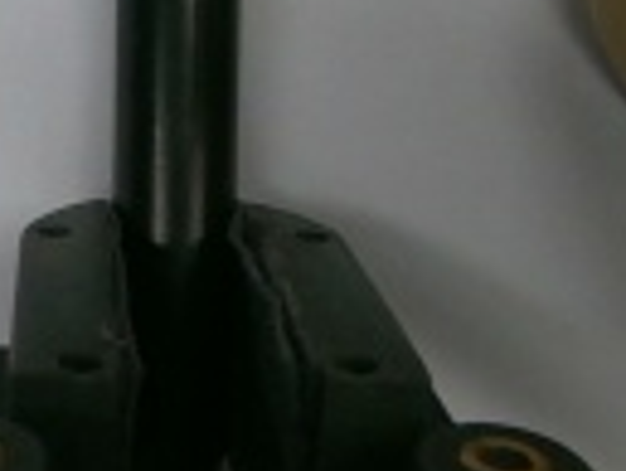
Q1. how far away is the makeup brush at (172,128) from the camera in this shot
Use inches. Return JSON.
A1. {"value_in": 3.3}

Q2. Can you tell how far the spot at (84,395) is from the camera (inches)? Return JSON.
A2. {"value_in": 2.6}

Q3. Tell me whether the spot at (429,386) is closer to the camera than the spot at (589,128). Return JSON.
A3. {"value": true}

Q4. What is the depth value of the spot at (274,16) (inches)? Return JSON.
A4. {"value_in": 4.3}

